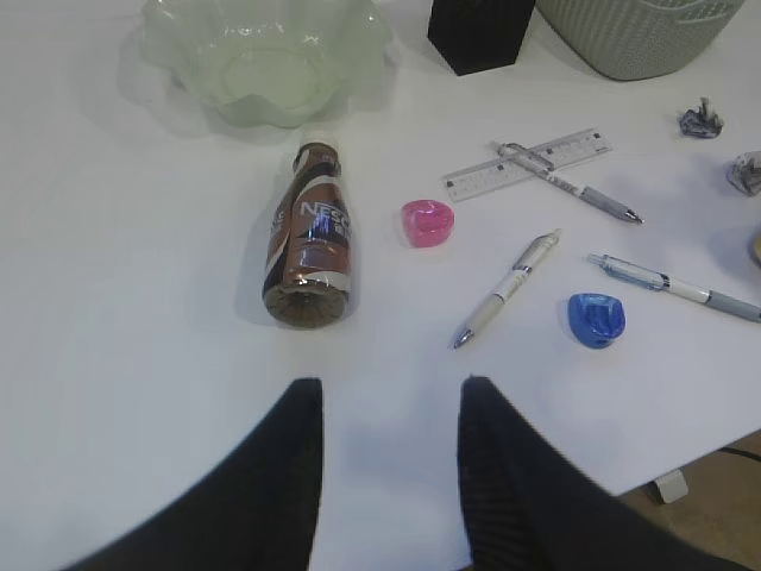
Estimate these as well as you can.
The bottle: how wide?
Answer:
54mm
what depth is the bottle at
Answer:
371mm
